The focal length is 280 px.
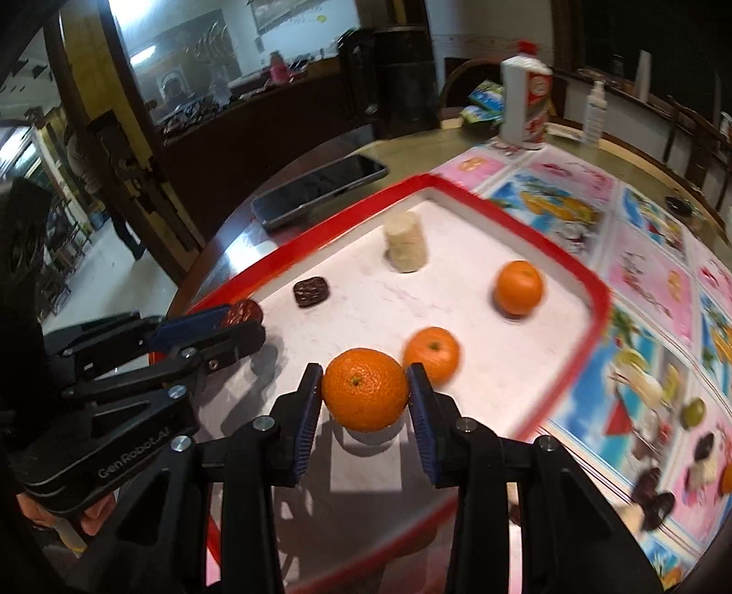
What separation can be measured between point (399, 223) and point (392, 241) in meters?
0.014

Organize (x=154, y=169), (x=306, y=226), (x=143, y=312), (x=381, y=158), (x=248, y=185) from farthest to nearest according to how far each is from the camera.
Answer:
(x=143, y=312)
(x=248, y=185)
(x=154, y=169)
(x=381, y=158)
(x=306, y=226)

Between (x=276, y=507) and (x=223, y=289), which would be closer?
(x=276, y=507)

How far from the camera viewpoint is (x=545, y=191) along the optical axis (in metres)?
0.267

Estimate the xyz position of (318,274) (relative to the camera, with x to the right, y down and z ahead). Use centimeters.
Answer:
(-3.7, -2.2, 22.8)

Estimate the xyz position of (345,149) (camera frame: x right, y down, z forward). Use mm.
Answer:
(-34, -293, 487)

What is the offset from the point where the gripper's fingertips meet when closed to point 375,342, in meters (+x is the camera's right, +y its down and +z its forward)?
(0.007, -0.010, 0.053)

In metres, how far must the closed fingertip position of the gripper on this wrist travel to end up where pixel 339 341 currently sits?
0.060

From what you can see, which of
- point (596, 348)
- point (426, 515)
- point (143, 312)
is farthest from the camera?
point (143, 312)

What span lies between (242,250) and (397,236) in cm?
18.1

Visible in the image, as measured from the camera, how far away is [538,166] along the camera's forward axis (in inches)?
12.10

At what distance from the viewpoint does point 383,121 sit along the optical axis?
1.499ft

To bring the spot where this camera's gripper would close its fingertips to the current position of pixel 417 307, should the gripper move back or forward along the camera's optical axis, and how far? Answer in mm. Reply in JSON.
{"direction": "forward", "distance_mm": 64}

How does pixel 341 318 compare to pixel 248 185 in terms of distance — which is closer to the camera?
pixel 341 318

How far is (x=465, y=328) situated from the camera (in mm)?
177

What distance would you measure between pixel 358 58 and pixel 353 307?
16.97 inches

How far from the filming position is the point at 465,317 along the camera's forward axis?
0.597ft

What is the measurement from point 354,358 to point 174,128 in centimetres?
124.6

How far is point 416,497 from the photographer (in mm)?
121

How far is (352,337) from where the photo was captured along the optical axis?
187 mm

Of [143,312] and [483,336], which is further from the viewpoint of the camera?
[143,312]

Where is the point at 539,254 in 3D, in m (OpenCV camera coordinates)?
(0.139, -0.037, 0.189)

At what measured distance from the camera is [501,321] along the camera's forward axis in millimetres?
175

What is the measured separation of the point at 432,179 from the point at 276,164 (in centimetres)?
107.5

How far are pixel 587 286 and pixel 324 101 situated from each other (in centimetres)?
127.5

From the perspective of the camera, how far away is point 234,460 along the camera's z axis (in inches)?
2.35

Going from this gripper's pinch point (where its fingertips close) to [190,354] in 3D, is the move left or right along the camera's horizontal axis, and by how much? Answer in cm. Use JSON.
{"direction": "left", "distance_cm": 7.4}
